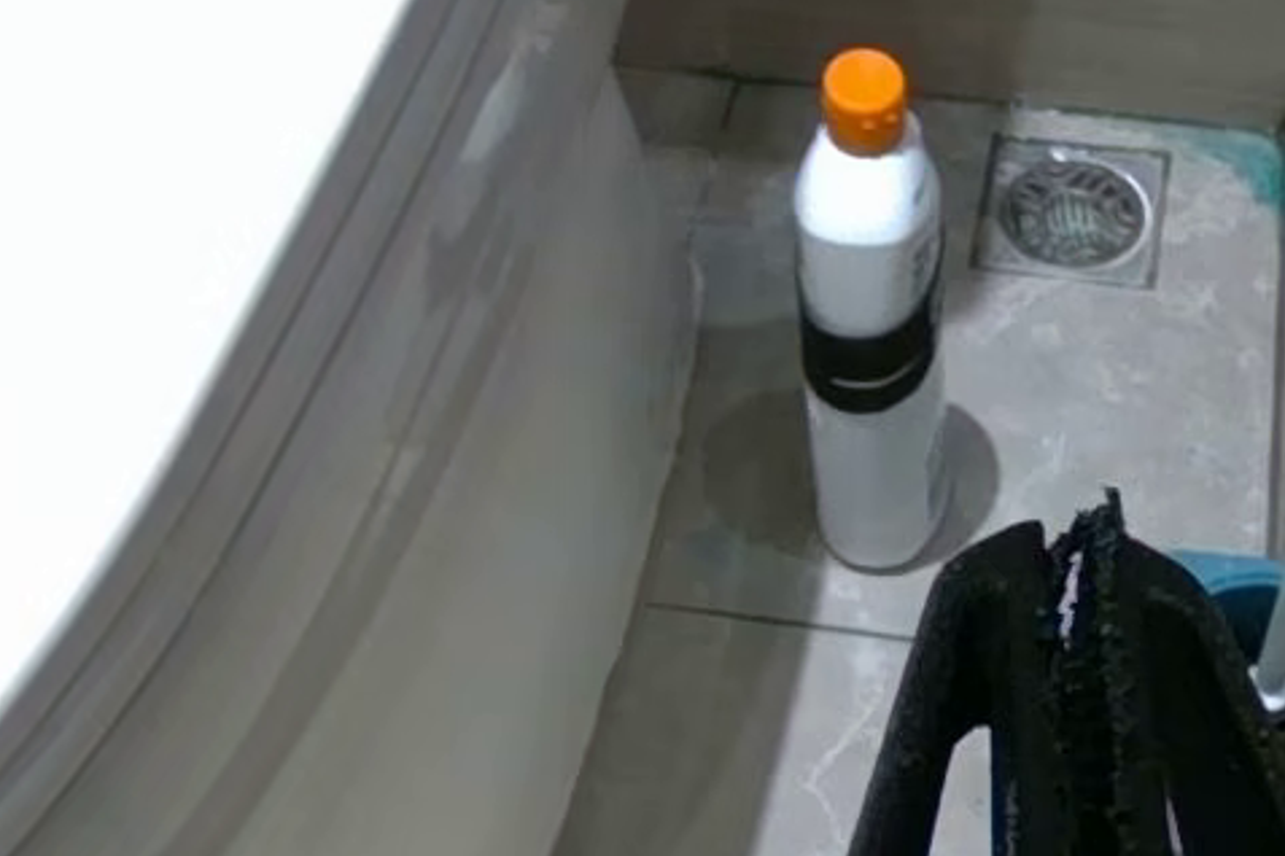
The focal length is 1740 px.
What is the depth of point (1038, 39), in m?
0.934
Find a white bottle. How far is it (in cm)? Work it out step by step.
Position in the image: (868, 329)
Edge pixels: (799, 313), (939, 308)
Apparent size = sqrt((939 - 799)^2 + (313 - 308)^2) = 140 px
Real size ≈ 5.5 cm
Distance from the camera = focal length * real size / apparent size = 1740 * 5.5 / 140 = 68.4 cm
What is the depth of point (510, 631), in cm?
69.1
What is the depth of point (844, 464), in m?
0.758
